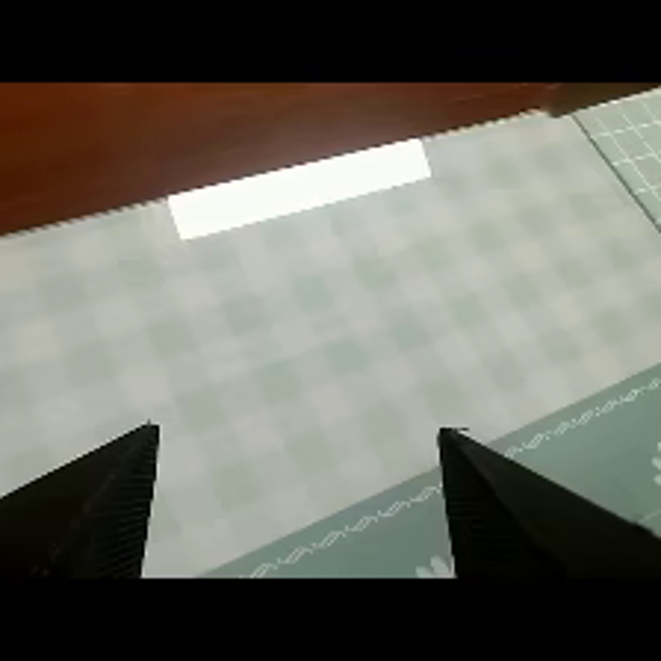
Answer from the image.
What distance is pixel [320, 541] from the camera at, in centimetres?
roughly 63 cm

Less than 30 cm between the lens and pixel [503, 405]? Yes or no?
no

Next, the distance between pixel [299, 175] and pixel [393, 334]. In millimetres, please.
roughly 215 mm

